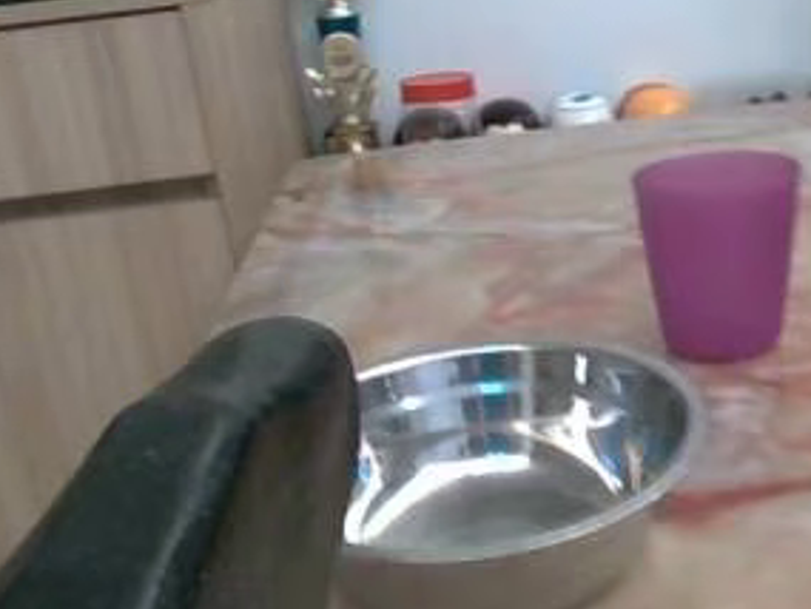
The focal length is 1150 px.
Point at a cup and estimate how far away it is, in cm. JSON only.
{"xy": [712, 249], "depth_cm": 47.7}
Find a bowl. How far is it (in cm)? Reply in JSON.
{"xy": [505, 476], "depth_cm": 40.5}
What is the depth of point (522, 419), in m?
0.413
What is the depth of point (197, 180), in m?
1.040
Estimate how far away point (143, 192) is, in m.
1.043
